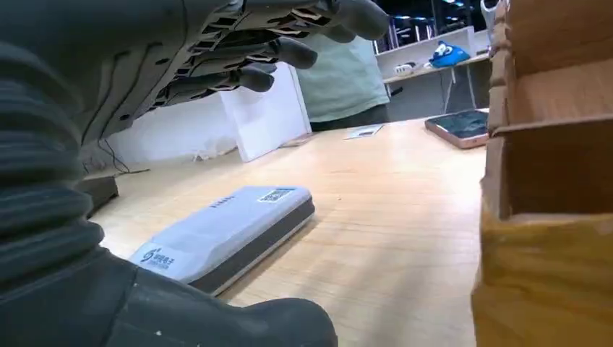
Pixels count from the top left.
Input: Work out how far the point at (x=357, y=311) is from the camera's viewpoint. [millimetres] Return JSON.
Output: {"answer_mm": 144}
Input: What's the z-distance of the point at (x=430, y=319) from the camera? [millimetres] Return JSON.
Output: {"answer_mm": 129}
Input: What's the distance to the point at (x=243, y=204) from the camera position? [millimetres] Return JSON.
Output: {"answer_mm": 243}
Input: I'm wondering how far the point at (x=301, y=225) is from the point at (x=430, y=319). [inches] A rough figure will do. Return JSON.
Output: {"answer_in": 5}
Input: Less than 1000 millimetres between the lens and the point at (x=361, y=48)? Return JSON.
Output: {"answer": true}
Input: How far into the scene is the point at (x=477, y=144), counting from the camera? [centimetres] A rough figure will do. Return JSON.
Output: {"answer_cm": 32}
